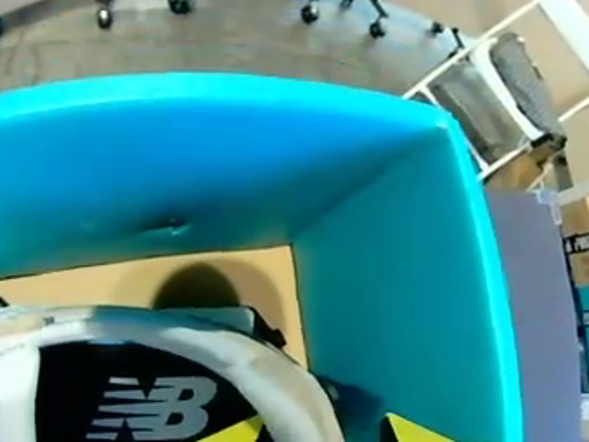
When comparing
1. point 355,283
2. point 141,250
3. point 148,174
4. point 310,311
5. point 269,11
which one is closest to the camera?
point 148,174

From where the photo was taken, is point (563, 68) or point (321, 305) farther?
point (563, 68)

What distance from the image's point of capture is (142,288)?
178mm

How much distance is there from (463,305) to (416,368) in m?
0.03

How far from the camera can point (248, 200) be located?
0.433ft

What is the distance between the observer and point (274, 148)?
0.317 ft

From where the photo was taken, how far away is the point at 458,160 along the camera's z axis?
9.1cm

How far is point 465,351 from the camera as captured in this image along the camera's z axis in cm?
8.8

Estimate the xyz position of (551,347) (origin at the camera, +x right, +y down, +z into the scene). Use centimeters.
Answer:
(25.6, 11.7, 28.2)

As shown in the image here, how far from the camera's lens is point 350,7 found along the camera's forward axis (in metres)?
1.53

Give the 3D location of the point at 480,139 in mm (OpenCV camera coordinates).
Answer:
(862, -417, 1545)

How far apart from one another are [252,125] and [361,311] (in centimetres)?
8.8

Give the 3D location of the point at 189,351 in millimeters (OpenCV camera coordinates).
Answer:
(-27, 32, 86)

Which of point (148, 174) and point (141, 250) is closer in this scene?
point (148, 174)

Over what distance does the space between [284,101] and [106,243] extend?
10.9cm

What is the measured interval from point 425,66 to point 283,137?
1.77 m

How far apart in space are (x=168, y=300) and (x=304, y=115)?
136 mm

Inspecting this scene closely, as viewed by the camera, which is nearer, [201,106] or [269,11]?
[201,106]

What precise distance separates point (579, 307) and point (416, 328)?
1.26 meters

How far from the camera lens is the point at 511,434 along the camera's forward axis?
0.07 m

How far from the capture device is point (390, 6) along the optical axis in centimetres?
154.2

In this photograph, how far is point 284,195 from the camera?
133mm

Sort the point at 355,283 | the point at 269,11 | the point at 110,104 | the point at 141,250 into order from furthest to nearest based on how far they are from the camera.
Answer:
the point at 269,11 > the point at 141,250 > the point at 355,283 > the point at 110,104
